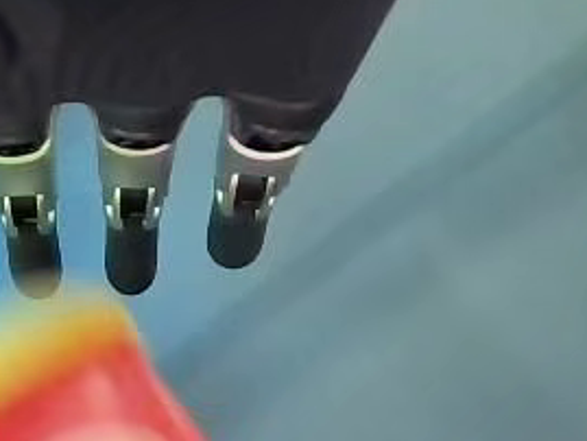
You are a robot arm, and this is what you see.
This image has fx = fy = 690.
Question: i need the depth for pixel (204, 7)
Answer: Depth: 7.6 centimetres.

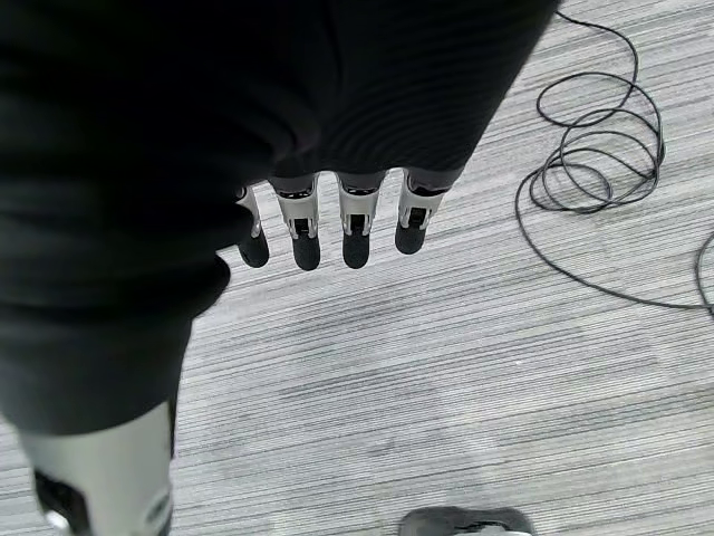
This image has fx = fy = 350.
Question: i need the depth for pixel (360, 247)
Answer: Depth: 17.5 centimetres.

